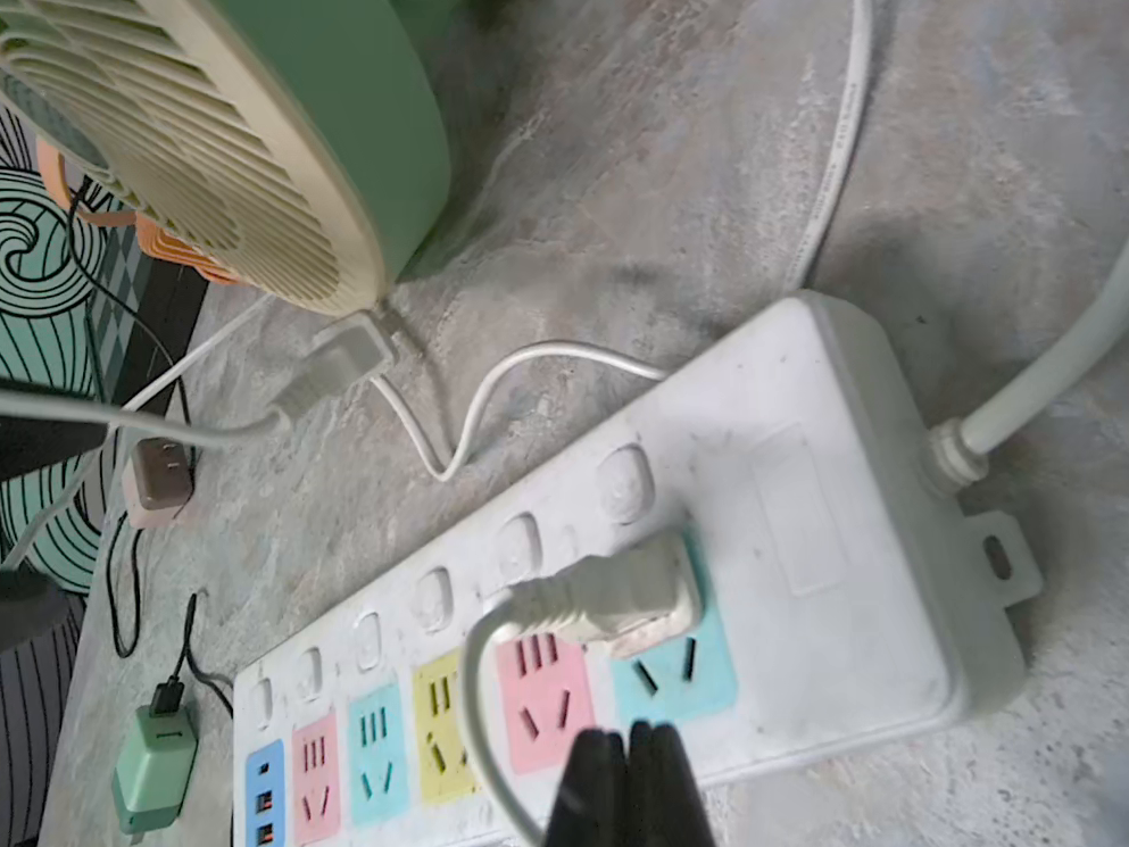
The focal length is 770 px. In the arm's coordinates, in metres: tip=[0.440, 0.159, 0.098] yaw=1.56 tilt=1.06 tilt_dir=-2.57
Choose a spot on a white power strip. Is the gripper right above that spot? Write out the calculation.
White power strip: pixel (854, 641)
Going straight down, the gripper lands at: (839, 728)
Error right in the image ≈ 0.005 m
Error up in the image ≈ 0.014 m
Image right, in the arm's axes = (cos(yaw), sin(yaw)) = (cos(1.56), sin(1.56)) = (0.011, 1.000)
Image up, in the arm's axes = (-sin(yaw), cos(yaw)) = (-1.000, 0.011)
Move = error right × image right + error up × image up = 0.005 × (0.011, 1.000) + 0.014 × (-1.000, 0.011) = (-0.014, 0.005) m
Goal = tip + move = (0.440, 0.159) + (-0.014, 0.005) = (0.426, 0.164) m
Distance to move = √((-0.014)² + 0.005²) = 0.015 m
Lined up (within 0.02 m)? 0.015 < 0.02, so yes
